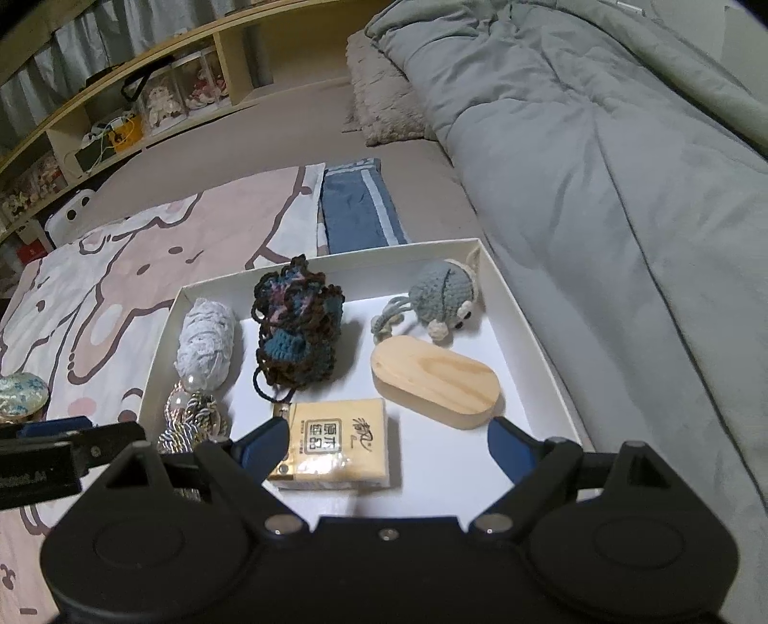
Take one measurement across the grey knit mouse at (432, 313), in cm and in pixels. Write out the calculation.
Real size ≈ 4.4 cm
Opposite edges: (409, 289), (449, 331)
Apparent size = √((449 - 409)² + (331 - 289)²) = 58 px
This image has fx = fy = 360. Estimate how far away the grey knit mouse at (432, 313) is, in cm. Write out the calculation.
Depth = focal length × real size / apparent size = 360 × 4.4 / 58 = 27.3 cm
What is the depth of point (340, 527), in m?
0.056
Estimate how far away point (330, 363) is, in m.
0.251
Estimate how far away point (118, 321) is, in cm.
33.7
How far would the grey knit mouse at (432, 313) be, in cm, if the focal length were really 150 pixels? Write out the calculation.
Depth = focal length × real size / apparent size = 150 × 4.4 / 58 = 11.4 cm
